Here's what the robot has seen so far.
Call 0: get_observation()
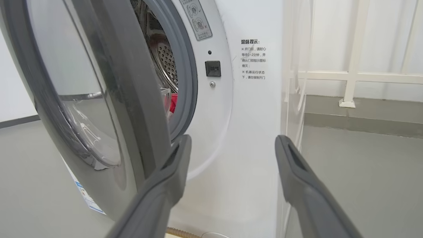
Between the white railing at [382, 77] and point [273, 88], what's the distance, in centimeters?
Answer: 106.5 cm.
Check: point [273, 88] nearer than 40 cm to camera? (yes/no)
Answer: Yes.
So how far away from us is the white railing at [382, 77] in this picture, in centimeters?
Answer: 97.6 cm.
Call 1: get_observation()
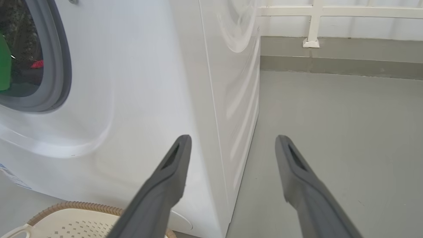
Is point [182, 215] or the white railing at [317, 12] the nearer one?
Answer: Point [182, 215].
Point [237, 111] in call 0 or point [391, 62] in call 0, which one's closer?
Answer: Point [237, 111] in call 0.
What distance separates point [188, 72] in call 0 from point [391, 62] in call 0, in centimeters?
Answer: 121.1 cm.
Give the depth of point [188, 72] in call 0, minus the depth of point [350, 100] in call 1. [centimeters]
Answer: -45.2 cm.
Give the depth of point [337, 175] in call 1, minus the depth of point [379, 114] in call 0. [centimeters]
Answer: -43.6 cm.
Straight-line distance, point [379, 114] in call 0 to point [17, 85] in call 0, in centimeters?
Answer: 227.1 cm.
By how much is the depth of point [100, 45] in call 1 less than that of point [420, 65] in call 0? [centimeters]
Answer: 74.7 cm.
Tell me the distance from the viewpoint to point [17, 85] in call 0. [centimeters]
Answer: 154.6 cm.
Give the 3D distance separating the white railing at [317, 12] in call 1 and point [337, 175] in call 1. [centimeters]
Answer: 77.0 cm.
